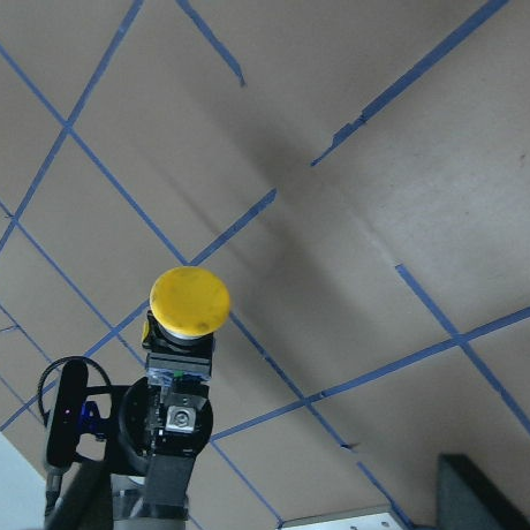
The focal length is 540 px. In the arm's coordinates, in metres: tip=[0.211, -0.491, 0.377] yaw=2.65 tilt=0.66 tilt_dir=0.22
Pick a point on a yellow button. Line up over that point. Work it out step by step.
Yellow button: pixel (189, 298)
Going straight down, the gripper lands at: (478, 147)
Gap right in the image ≈ -0.188 m
Gap up in the image ≈ -0.113 m
Image right, in the arm's axes = (cos(yaw), sin(yaw)) = (cos(2.65), sin(2.65)) = (-0.882, 0.472)
Image up, in the arm's axes = (-sin(yaw), cos(yaw)) = (-0.472, -0.882)
Move = gap right × image right + gap up × image up = -0.188 × (-0.882, 0.472) + (-0.113) × (-0.472, -0.882) = (0.219, 0.011) m
New position = tip + move = (0.211, -0.491) + (0.219, 0.011) = (0.430, -0.480) m
Distance to move = √(0.219² + 0.011²) = 0.219 m
Lined up before moving (within 0.02 m)? 0.219 ≥ 0.02, so no
